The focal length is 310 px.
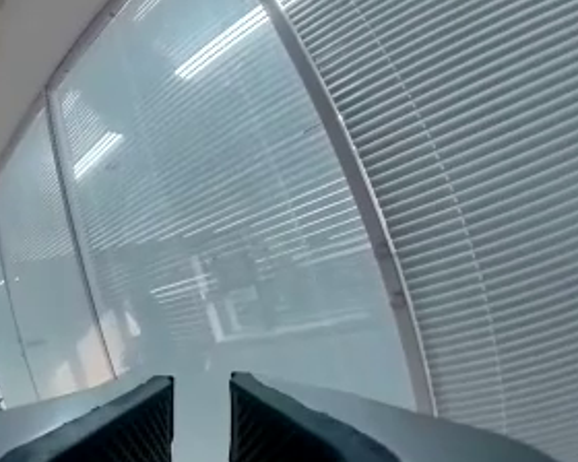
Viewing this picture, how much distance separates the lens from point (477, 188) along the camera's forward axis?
0.623m

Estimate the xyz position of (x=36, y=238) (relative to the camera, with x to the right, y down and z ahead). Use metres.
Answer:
(-1.311, 0.048, 1.280)

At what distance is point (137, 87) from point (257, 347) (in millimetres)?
927

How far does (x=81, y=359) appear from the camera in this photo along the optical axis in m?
1.195

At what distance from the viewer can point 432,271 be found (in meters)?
0.671

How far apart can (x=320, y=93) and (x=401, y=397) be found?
732 mm

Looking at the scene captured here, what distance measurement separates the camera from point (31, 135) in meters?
1.226

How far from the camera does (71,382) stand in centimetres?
126.5

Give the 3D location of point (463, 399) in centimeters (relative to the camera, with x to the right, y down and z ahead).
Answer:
(41.2, 37.3, 65.8)

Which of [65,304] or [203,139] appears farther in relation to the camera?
[65,304]

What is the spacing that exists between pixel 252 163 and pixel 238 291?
13.79 inches

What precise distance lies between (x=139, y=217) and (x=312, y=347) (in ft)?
2.246

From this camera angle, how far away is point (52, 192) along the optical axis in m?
1.173

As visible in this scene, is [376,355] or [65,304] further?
[65,304]

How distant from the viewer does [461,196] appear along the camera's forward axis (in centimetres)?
63.7

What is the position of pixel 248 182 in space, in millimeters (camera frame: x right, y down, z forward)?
(-102, -127, 803)

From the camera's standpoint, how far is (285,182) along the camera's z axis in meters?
0.768

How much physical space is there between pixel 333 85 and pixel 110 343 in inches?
48.04

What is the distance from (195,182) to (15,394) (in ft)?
8.462

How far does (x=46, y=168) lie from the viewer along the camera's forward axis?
3.876 ft
